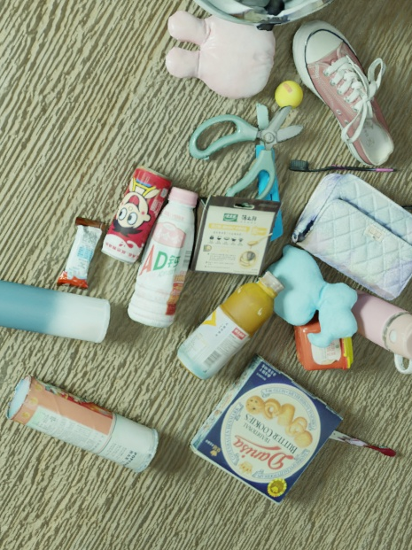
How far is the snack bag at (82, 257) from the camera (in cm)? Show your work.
Edges: (89, 219), (71, 286)
Physical size across the line of sight ≈ 9.7 cm
Apparent size = √((89 − 71)² + (286 − 219)²) = 69 px
Focal length ≈ 810 px
Distance = focal length × physical size ÷ apparent size = 810 × 9.7 ÷ 69 = 113.9 cm
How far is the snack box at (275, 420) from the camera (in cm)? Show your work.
Edges: (298, 383), (229, 474)
Physical size across the line of sight ≈ 18.2 cm
Apparent size = √((298 − 229)² + (474 − 383)²) = 114 px
Distance = focal length × physical size ÷ apparent size = 810 × 18.2 ÷ 114 = 129.3 cm
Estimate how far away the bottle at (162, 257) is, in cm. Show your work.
Edges: (186, 190), (147, 325)
Physical size across the line of sight ≈ 20.2 cm
Apparent size = √((186 − 147)² + (325 − 190)²) = 141 px
Distance = focal length × physical size ÷ apparent size = 810 × 20.2 ÷ 141 = 116.0 cm
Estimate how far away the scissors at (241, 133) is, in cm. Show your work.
Edges: (192, 134), (300, 133)
Physical size across the line of sight ≈ 15.7 cm
Apparent size = √((300 − 192)² + (134 − 133)²) = 108 px
Distance = focal length × physical size ÷ apparent size = 810 × 15.7 ÷ 108 = 117.8 cm
